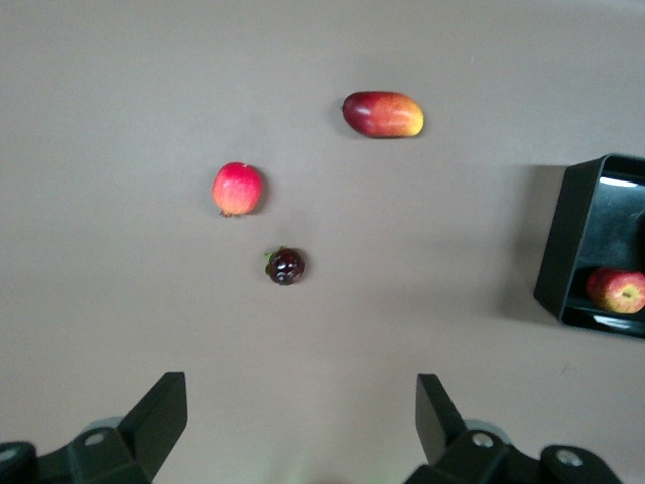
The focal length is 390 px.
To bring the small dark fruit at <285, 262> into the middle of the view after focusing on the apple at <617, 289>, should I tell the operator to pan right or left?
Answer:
left
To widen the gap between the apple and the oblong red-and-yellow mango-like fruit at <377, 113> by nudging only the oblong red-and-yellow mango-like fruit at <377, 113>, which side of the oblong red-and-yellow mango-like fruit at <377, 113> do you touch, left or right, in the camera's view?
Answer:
right
